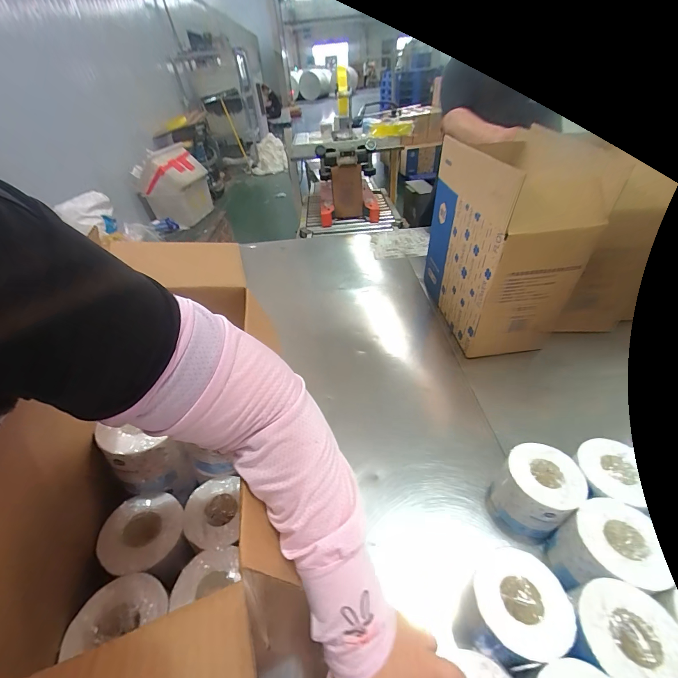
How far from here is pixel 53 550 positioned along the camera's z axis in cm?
31.1

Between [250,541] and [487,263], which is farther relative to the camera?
[487,263]

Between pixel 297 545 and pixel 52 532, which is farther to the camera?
pixel 52 532

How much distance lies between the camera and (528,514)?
0.446 m

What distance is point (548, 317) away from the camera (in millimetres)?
740

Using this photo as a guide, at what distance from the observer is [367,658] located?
0.817ft

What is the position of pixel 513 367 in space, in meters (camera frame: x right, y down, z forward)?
(0.439, 0.073, 0.774)

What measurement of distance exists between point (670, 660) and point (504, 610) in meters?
0.148

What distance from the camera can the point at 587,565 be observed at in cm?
38.0

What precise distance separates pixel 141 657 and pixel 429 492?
471 millimetres

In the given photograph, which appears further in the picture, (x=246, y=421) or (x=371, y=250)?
(x=371, y=250)

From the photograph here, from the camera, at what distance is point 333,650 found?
0.828 feet

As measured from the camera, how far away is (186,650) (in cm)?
17.6

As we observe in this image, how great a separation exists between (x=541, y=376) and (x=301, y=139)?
6.491 feet

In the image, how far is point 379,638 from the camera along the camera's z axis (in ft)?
0.839

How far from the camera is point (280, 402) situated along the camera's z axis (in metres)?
0.258

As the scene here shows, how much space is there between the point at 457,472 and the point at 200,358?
537mm

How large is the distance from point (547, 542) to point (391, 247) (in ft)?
3.696

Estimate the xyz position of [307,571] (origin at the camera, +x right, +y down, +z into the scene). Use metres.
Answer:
(-0.026, 0.193, 0.256)

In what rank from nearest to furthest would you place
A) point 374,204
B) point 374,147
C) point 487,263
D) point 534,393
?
point 487,263, point 534,393, point 374,147, point 374,204

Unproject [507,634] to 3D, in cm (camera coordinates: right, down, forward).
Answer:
(18.0, 31.4, 32.8)

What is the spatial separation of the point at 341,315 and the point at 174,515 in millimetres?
686

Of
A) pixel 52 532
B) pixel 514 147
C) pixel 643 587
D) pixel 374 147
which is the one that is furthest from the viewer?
pixel 374 147
